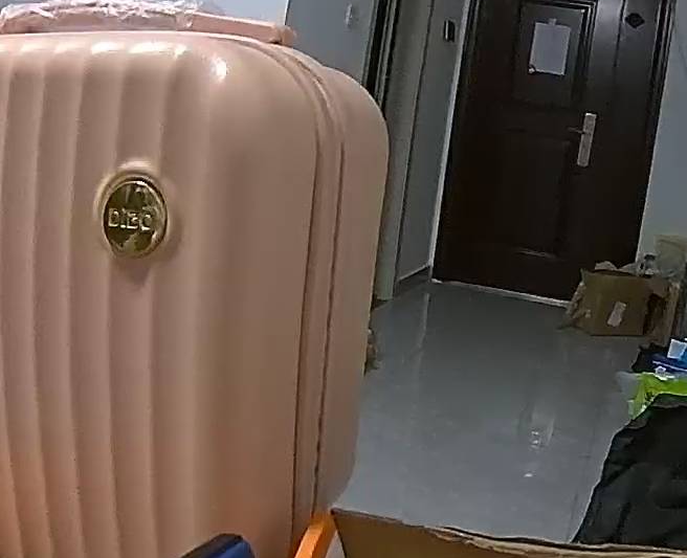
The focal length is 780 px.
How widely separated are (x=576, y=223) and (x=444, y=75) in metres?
1.143

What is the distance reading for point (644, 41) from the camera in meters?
4.067

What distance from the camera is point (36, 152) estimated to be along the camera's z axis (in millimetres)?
262

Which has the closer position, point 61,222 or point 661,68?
point 61,222

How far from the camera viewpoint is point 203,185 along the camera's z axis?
24.2 centimetres

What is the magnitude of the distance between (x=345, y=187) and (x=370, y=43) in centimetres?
312.4

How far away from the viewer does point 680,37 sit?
397.9 cm

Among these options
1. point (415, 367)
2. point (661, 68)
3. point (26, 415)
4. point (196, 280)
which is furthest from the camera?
point (661, 68)

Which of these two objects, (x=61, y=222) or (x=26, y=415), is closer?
(x=61, y=222)

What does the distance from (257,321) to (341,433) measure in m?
0.115

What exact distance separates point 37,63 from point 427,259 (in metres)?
4.446

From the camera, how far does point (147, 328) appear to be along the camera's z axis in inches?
10.13

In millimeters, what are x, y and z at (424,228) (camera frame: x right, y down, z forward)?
(461, -289, 4489)

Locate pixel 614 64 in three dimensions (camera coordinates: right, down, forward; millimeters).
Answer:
(1488, -1248, 4155)

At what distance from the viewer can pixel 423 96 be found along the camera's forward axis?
402.8 cm

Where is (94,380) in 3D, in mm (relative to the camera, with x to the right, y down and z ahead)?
(-90, 34, 269)

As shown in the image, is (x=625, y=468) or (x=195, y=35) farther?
(x=625, y=468)

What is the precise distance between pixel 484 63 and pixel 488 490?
9.691ft

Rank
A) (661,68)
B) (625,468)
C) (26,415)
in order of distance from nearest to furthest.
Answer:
(26,415), (625,468), (661,68)

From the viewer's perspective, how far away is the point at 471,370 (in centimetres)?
318.4

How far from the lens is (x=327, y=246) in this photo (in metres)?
0.296

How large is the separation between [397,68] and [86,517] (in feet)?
12.103

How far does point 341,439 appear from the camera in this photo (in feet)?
1.169
